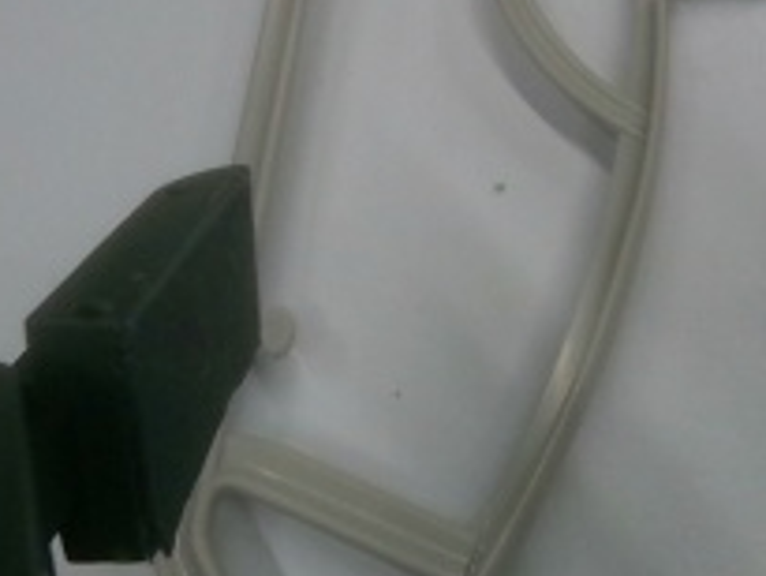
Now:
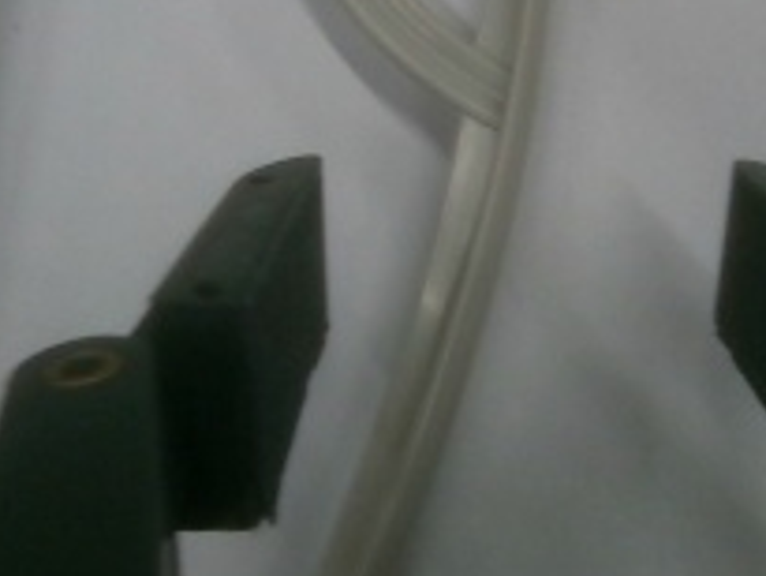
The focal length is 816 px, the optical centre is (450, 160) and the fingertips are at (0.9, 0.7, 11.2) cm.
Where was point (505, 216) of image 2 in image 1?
[646, 211]
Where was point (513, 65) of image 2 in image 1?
[651, 107]
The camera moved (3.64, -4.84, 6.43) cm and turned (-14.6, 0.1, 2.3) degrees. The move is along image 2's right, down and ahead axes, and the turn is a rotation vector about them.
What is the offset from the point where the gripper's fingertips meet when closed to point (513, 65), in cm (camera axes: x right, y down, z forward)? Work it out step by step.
Same point in image 1: (651, 107)
Lens distortion: small
Without the rotation = (651, 107) rotated by (14.6, -0.1, -2.3) degrees = (653, -119)
Shift in y = -119 - 65 = -184 px
Pixels from centre = -119 - 160 = -279 px
Depth = (focal length · move down - pixels from centre · move ahead) / shift = (816 · (-4.84) - (-279) · 6.43) / (-184) = (-3949.44 - (-1793.97)) / (-184) = -2155.47 / (-184) = 11.7 cm
Right of the camera = (x - centre x) · depth / focal length = (513 - 450) · 11.7 / 816 = 0.9 cm
Down from the camera = (y - centre y) · depth / focal length = (65 - 160) · 11.7 / 816 = -1.4 cm
Offset = (right, down, depth) - fingertips = (0.9, -1.4, 11.7) - (0.9, 0.7, 11.2) = (0.0, -2.1, 0.5) cm
Between the fingers? maybe
